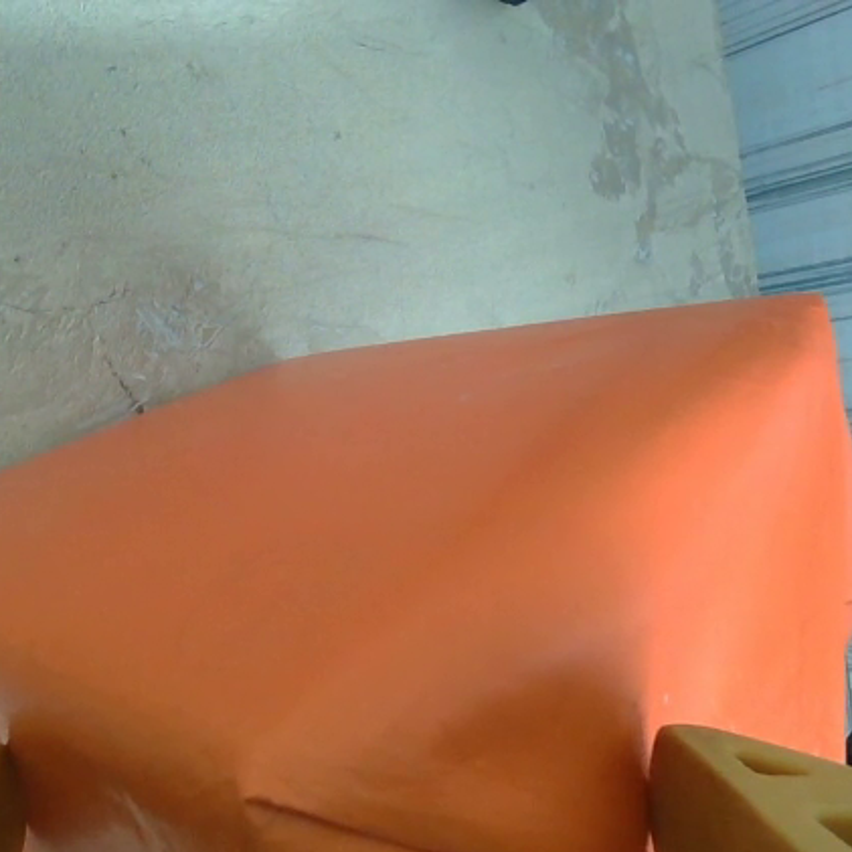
Prompt: What planar nudge makes the fingers point straight at the orange paper seen at (328, 642)? In cm, please. Tell me briefly.
Response: That's 0.0 centimeters to the right and 2.5 centimeters up.

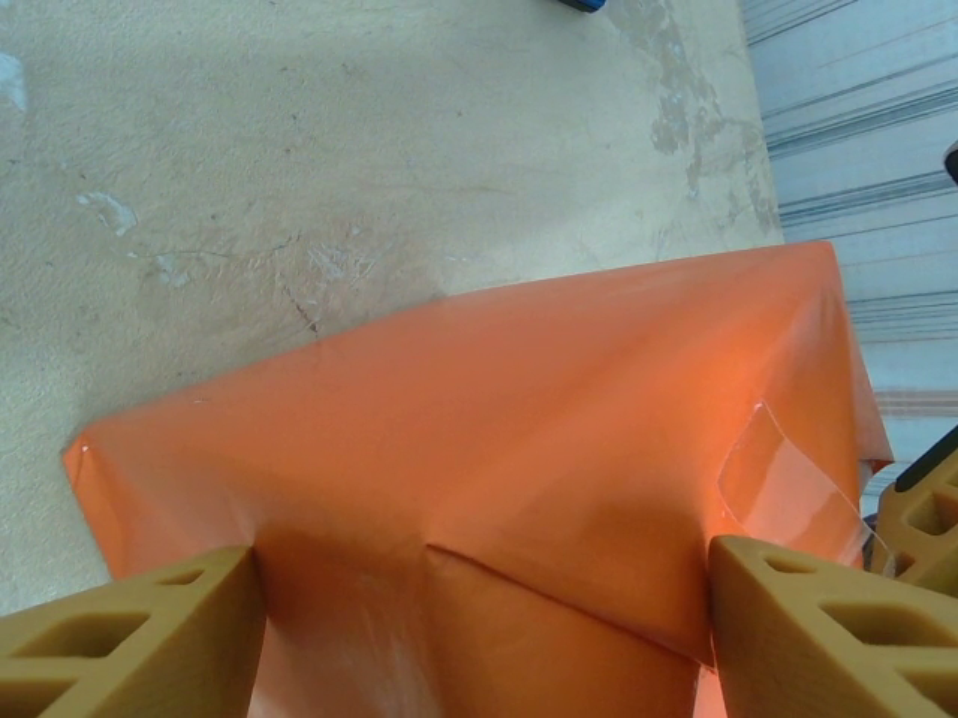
Prompt: What planar nudge makes the fingers point straight at the orange paper seen at (481, 486)? In cm, please. Tell me briefly.
Response: That's 0.0 centimeters to the right and 2.8 centimeters up.

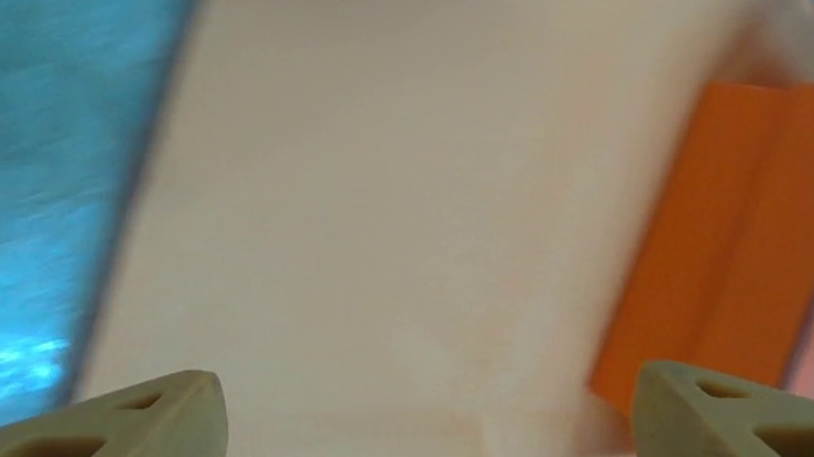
Prompt: What planar nudge makes the fingers point straight at the paper seen at (472, 8)? In cm, please. Tell me briefly.
Response: That's 1.4 centimeters to the right and 3.8 centimeters up.

